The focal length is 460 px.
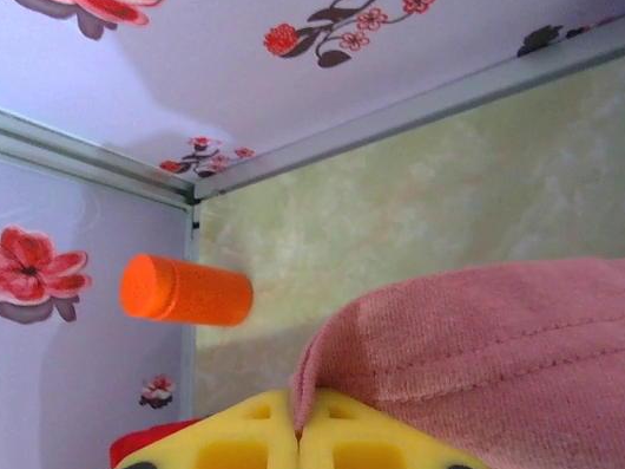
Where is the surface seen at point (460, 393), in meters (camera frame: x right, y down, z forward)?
(0.032, 0.035, 0.102)

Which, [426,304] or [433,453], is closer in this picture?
[433,453]

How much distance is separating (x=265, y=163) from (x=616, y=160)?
29.5cm

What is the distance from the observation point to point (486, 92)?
0.343 m

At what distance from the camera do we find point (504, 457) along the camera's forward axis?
0.101 m

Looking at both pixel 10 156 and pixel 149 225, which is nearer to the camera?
pixel 10 156

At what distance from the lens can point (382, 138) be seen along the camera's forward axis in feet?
1.264

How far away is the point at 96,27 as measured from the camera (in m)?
0.306

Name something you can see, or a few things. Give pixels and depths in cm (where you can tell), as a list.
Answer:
- red t-shirt (146, 442)
- orange cylinder (185, 292): 36.7 cm

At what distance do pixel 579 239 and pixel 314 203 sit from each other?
0.207 metres

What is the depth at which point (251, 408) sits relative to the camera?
8.1cm

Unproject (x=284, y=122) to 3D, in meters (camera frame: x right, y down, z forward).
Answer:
(-0.026, -0.102, 0.425)

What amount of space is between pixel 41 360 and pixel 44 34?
11.08 inches

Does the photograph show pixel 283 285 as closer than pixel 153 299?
No

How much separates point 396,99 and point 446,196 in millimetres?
99

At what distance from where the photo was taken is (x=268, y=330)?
0.413 m

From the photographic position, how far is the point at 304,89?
376 mm

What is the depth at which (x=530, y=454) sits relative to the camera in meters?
0.100
